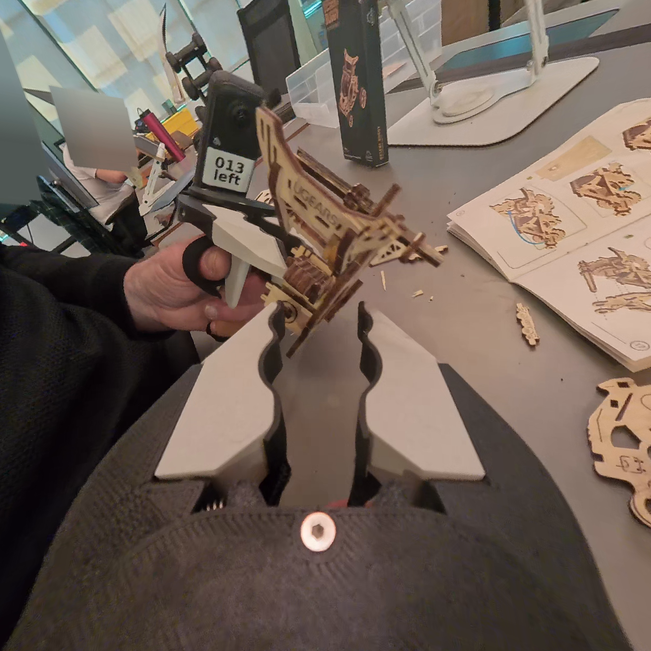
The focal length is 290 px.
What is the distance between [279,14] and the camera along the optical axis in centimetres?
131.5

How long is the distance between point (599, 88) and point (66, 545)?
494mm

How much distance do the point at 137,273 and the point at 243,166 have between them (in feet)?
0.42

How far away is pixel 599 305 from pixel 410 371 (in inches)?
5.67

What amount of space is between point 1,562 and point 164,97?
543.0 centimetres

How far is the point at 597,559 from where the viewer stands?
11.2 centimetres

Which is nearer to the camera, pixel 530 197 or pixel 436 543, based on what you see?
pixel 436 543

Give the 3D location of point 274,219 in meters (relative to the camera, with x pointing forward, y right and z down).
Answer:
(0.230, -0.041, -0.083)

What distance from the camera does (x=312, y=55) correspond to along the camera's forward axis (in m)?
4.36

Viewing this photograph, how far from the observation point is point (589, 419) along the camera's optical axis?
13.6 centimetres

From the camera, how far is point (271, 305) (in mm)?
126

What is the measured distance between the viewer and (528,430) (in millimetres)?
147

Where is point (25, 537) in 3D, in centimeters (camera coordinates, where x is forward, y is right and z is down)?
(14.3, -15.3, 10.8)

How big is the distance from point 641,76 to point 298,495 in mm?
478

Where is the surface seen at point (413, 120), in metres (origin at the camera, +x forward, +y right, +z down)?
(0.454, 0.134, -0.314)

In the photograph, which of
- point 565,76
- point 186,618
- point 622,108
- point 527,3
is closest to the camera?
point 186,618

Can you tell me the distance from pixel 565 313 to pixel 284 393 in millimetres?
191

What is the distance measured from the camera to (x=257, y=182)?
0.63 meters

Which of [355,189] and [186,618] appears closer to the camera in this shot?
[186,618]

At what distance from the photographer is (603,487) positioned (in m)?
0.12

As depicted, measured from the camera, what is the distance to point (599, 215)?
0.659 ft

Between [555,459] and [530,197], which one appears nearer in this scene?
[555,459]

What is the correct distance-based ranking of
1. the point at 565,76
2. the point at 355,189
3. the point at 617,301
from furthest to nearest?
the point at 565,76
the point at 617,301
the point at 355,189
